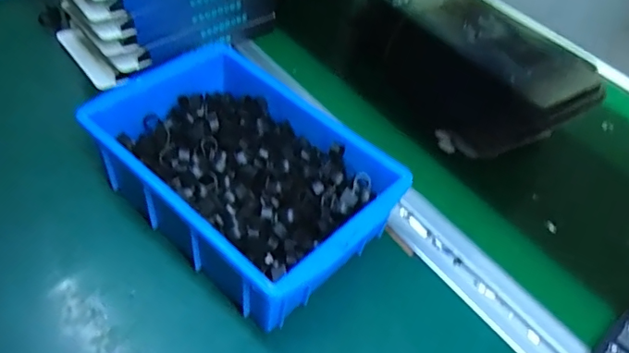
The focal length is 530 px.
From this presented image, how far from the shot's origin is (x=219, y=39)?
0.539 metres

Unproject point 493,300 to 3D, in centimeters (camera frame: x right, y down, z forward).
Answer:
(12.9, 8.9, 38.2)

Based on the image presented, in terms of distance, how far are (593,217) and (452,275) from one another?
150mm

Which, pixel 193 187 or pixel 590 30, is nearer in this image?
pixel 590 30

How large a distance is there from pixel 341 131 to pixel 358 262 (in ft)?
0.319

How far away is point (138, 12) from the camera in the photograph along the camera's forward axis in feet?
1.505

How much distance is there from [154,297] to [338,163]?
156 mm

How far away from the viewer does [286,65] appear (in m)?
0.520

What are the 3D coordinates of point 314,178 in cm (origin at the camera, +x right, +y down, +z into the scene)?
(0.0, 0.2, 36.6)

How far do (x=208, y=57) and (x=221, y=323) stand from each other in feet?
0.724

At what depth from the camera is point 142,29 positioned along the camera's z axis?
1.546ft

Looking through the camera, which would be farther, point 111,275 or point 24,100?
point 24,100

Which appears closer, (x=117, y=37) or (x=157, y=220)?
(x=157, y=220)

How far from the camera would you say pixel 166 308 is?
13.83 inches

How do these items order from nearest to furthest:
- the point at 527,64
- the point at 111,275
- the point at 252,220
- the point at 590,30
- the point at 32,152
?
the point at 590,30
the point at 252,220
the point at 111,275
the point at 527,64
the point at 32,152

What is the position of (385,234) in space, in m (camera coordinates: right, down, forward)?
(0.054, 0.044, 0.403)

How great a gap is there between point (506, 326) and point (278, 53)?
32.9 centimetres

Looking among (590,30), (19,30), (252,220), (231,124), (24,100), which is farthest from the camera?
(24,100)

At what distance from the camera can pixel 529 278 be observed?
44.6 centimetres

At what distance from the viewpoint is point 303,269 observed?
29.7 centimetres

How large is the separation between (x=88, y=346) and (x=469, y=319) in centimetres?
24.9

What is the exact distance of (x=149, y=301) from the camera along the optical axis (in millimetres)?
354

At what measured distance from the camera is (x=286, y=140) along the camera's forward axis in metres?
0.395
